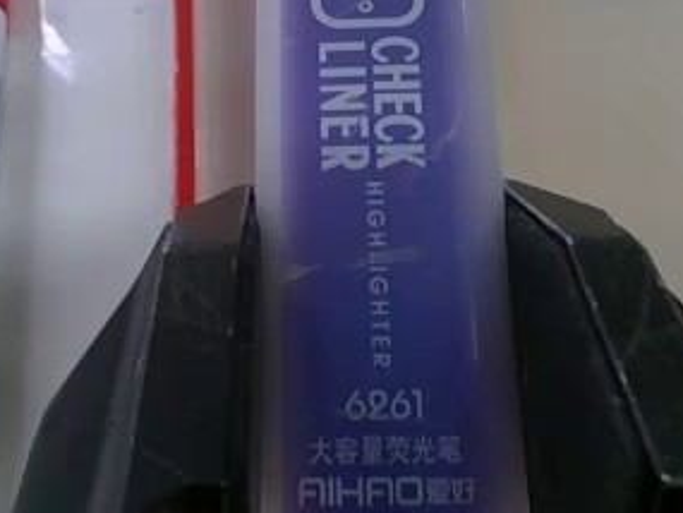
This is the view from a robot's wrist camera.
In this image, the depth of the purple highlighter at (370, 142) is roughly 92 mm.
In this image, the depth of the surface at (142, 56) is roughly 152 mm.
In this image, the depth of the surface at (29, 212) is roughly 145 mm.
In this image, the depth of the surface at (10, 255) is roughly 143 mm.
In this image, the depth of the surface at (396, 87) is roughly 94 mm.
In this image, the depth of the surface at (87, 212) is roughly 144 mm.
